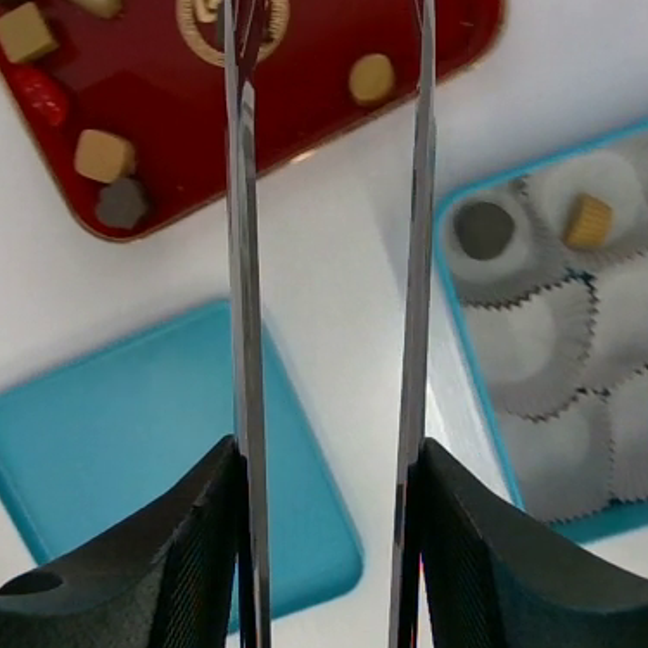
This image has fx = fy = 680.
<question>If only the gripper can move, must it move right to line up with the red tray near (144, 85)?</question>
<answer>No</answer>
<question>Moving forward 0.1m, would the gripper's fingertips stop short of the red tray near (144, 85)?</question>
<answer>Yes</answer>
